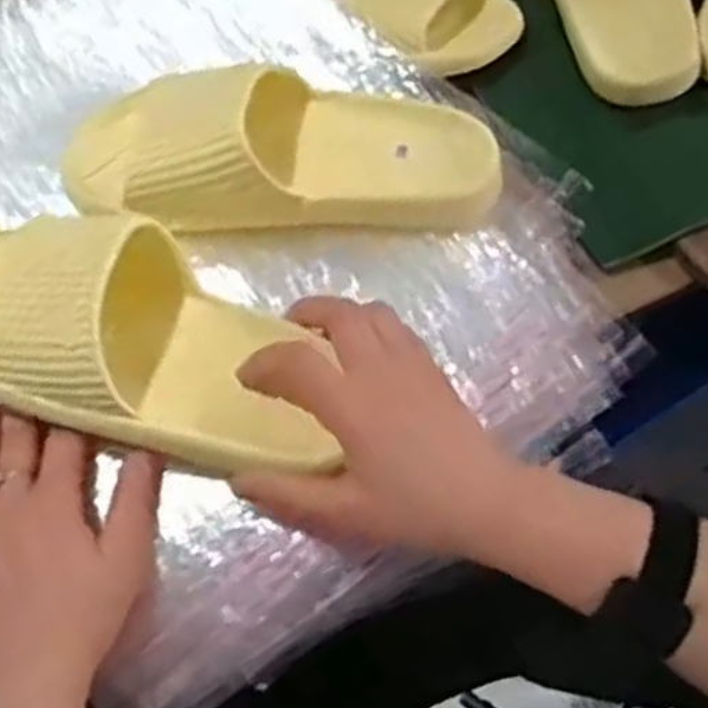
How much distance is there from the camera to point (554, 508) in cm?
47.2

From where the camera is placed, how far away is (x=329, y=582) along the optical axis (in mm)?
510

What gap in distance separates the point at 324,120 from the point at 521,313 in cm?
17.0

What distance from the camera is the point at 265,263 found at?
1.865ft

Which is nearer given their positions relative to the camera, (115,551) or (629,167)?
(115,551)

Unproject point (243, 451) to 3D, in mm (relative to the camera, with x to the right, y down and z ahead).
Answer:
(-55, 48, 488)

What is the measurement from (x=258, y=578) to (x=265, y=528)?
0.081 ft

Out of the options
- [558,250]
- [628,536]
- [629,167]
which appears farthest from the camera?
[629,167]

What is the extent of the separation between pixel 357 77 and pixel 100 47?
6.72 inches

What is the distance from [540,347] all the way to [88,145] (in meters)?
0.287

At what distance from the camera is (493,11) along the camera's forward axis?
2.331 ft

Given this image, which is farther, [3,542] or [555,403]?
[555,403]

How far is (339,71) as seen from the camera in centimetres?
64.9

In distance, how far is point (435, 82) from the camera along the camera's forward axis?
0.668 m

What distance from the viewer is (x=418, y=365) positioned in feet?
1.641

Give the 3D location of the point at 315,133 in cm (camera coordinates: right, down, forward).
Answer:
(-2.4, -13.5, 60.1)

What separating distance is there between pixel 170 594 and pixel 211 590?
22 mm

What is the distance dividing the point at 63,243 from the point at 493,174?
25.6 cm

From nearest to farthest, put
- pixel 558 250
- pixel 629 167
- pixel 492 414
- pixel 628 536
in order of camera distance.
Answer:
pixel 628 536 < pixel 492 414 < pixel 558 250 < pixel 629 167

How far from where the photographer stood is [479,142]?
0.608m

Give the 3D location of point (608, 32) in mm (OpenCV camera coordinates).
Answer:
(179, -227, 697)

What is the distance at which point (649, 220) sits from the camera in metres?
0.693
